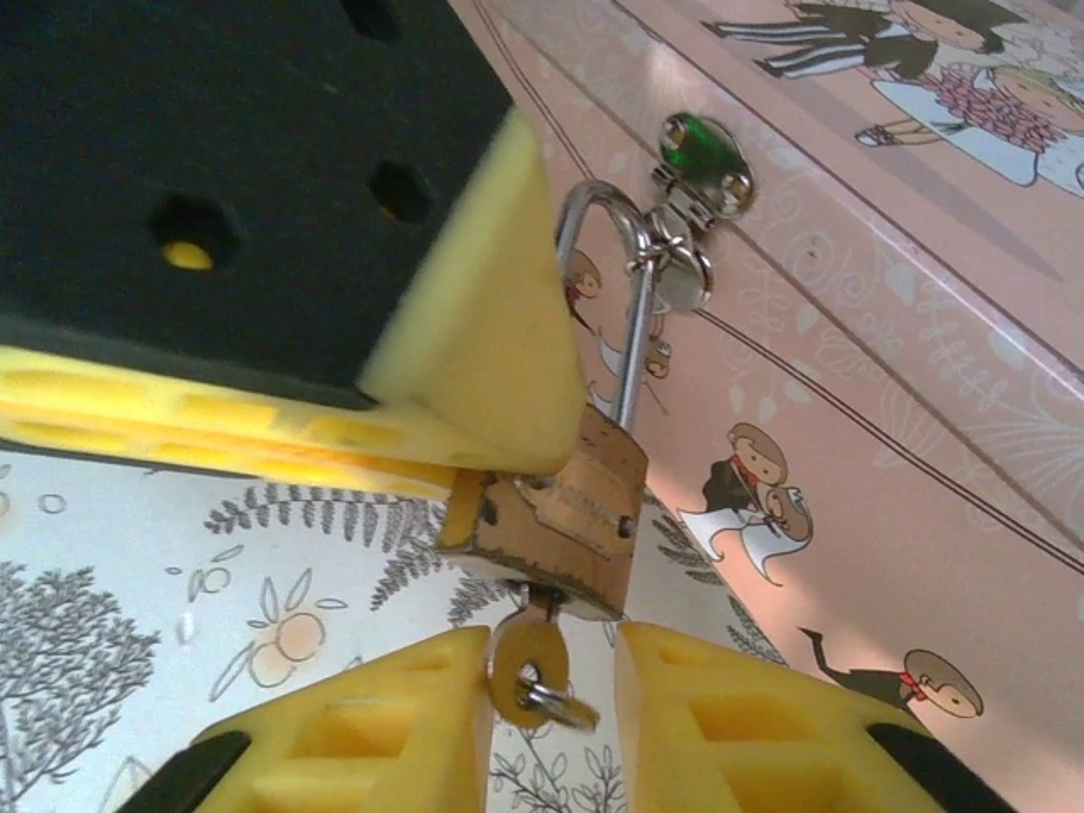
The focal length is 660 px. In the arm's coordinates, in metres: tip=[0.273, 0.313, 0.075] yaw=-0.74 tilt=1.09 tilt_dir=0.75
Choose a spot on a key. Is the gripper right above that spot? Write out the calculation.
Key: pixel (517, 652)
Spot straight below the gripper: (555, 658)
Error right in the image ≈ -0.006 m
Error up in the image ≈ -0.002 m
Image right, in the arm's axes = (cos(yaw), sin(yaw)) = (cos(-0.74), sin(-0.74)) = (0.738, -0.674)
Image up, in the arm's axes = (-sin(yaw), cos(yaw)) = (0.674, 0.738)
Move = error right * image right + error up * image up = -0.006 * (0.738, -0.674) + (-0.002) * (0.674, 0.738) = (-0.006, 0.003) m
Goal = tip + move = (0.273, 0.313) + (-0.006, 0.003) = (0.267, 0.316) m
Distance to move = sqrt((-0.006)^2 + 0.003^2) = 0.007 m
Lined up (within 0.02 m)? 0.007 < 0.02, so yes
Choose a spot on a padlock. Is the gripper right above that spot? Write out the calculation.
Padlock: pixel (549, 517)
Spot straight below the gripper: (555, 658)
Error right in the image ≈ -0.003 m
Error up in the image ≈ 0.012 m
Image right, in the arm's axes = (cos(yaw), sin(yaw)) = (cos(-0.74), sin(-0.74)) = (0.738, -0.674)
Image up, in the arm's axes = (-sin(yaw), cos(yaw)) = (0.674, 0.738)
Move = error right * image right + error up * image up = -0.003 * (0.738, -0.674) + 0.012 * (0.674, 0.738) = (0.006, 0.011) m
Goal = tip + move = (0.273, 0.313) + (0.006, 0.011) = (0.279, 0.324) m
Distance to move = sqrt(0.006^2 + 0.011^2) = 0.013 m
Lined up (within 0.02 m)? 0.013 < 0.02, so yes
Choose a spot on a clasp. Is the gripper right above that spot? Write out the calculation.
Clasp: pixel (685, 168)
Spot straight below the gripper: (555, 658)
Error right in the image ≈ 0.021 m
Error up in the image ≈ 0.078 m
Image right, in the arm's axes = (cos(yaw), sin(yaw)) = (cos(-0.74), sin(-0.74)) = (0.738, -0.674)
Image up, in the arm's axes = (-sin(yaw), cos(yaw)) = (0.674, 0.738)
Move = error right * image right + error up * image up = 0.021 * (0.738, -0.674) + 0.078 * (0.674, 0.738) = (0.068, 0.043) m
Goal = tip + move = (0.273, 0.313) + (0.068, 0.043) = (0.341, 0.356) m
Distance to move = sqrt(0.068^2 + 0.043^2) = 0.080 m
Lined up (within 0.02 m)? 0.080 >= 0.02, so no
